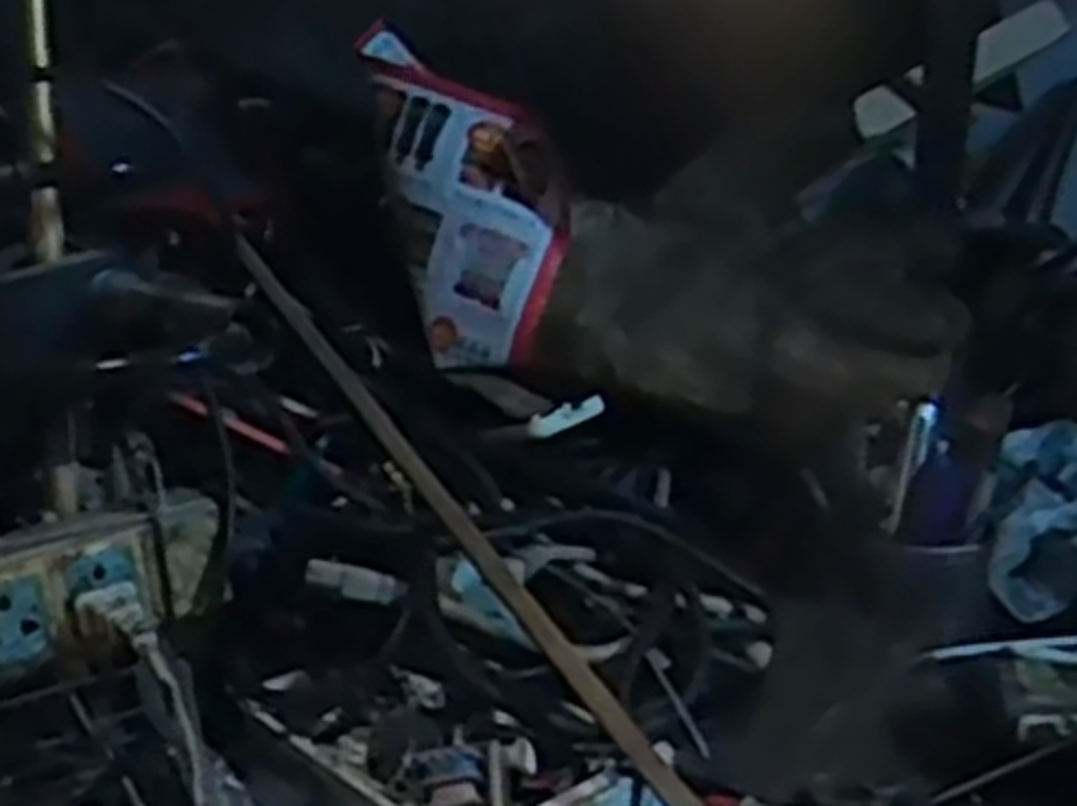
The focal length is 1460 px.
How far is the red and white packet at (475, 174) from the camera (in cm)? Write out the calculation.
Endpoints: (382, 21), (473, 369)
Actual span ≈ 20.5 cm
Apparent span = sqrt((473 - 382)^2 + (369 - 21)^2) = 360 px
Distance from the camera = focal length * actual span / apparent span = 1460 * 20.5 / 360 = 83.1 cm
